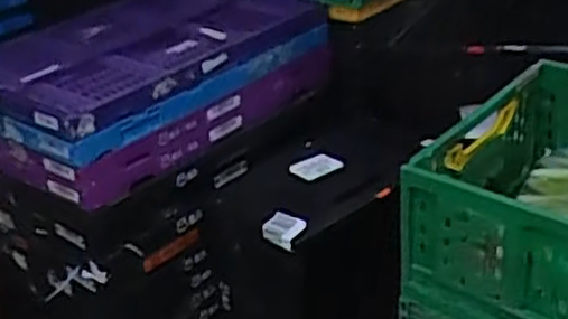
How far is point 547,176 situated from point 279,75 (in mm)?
460

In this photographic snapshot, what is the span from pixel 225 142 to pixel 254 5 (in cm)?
27.3

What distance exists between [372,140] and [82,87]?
521mm

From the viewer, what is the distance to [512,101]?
122.4 cm

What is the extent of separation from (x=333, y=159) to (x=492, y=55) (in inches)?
13.08

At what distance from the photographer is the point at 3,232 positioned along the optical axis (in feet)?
4.440

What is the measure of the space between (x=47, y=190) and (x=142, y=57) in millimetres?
257

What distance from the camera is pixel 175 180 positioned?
4.139ft

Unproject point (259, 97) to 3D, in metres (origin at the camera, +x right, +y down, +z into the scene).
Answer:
(-0.042, -0.104, 1.375)

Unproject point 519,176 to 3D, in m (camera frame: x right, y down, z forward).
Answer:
(0.370, 0.026, 1.308)

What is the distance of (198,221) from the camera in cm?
132.9

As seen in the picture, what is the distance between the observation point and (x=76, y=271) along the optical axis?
1252 millimetres

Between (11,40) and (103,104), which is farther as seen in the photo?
(11,40)

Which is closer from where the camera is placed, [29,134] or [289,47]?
[29,134]

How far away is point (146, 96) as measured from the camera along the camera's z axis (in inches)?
46.09

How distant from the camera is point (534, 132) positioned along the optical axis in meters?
1.286

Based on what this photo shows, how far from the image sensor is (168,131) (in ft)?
4.007

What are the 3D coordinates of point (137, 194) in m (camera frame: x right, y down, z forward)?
(-0.220, 0.052, 1.224)

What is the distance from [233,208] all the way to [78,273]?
27.1 cm

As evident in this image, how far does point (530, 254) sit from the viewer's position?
980 mm

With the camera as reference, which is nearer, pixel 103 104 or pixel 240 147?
pixel 103 104
